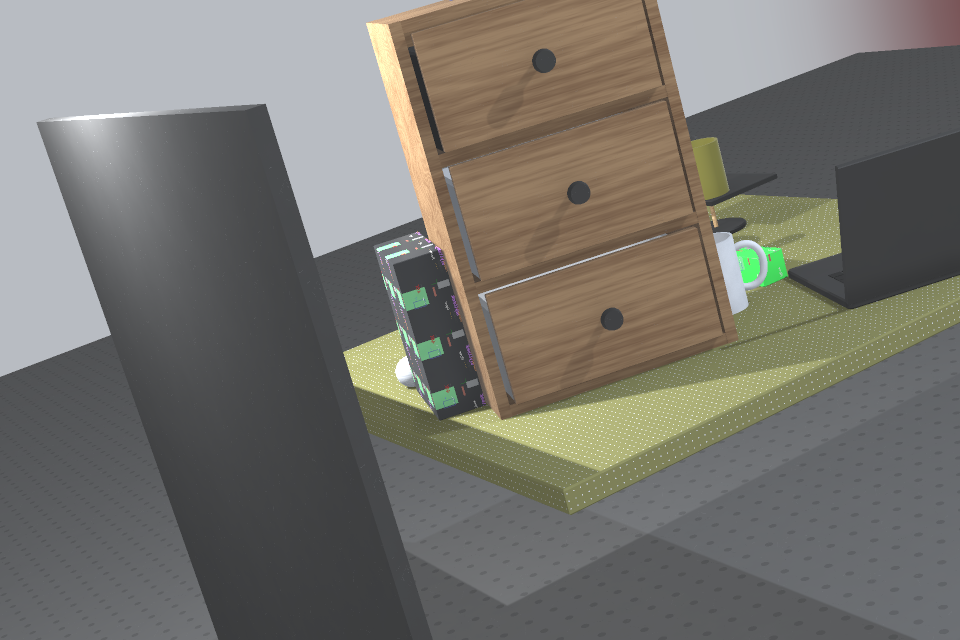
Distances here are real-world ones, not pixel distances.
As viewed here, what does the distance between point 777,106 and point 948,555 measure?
4824 millimetres

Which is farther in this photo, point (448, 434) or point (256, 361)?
point (448, 434)

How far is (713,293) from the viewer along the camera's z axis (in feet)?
6.18

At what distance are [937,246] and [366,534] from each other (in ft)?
2.69

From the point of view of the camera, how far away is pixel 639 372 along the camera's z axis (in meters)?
1.88

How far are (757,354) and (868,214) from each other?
0.21 m

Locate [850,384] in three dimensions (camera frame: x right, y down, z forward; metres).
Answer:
(0.846, 0.147, 3.488)

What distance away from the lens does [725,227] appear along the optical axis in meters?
2.43

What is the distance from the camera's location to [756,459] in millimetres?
3222

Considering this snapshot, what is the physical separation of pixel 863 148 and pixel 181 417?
14.086 feet

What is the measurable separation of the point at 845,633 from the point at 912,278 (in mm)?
790

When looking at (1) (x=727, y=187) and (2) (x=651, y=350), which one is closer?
(2) (x=651, y=350)

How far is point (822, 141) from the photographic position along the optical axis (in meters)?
6.14

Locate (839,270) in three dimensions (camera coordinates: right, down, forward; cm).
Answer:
(47.5, -6.5, 201.8)

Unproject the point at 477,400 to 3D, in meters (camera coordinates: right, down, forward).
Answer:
(-0.003, 0.101, 1.917)

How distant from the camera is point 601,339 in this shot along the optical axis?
184.3 cm

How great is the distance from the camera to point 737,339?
6.213 feet

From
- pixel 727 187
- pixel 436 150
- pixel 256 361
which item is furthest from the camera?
pixel 727 187

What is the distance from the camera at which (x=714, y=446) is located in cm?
335.5

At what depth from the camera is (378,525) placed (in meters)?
1.47

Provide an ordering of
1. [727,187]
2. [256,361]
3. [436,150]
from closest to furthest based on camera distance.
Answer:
1. [256,361]
2. [436,150]
3. [727,187]

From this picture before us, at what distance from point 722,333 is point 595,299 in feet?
0.56
